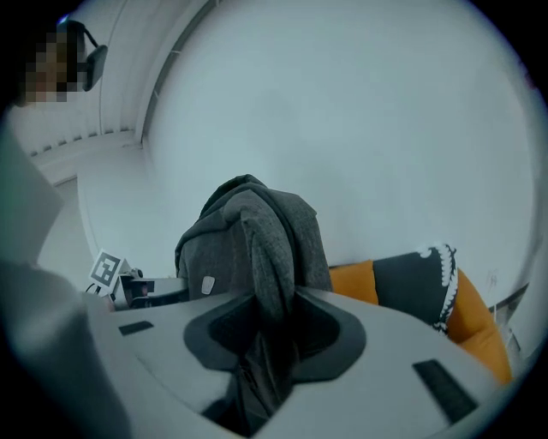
From the lens, the surface at [342, 162] is about 14 in away.
From the lens, the surface at [370, 142] is about 12 in away.
The direct distance between the surface at [342, 162] and the surface at [184, 131] works out to 41 in.
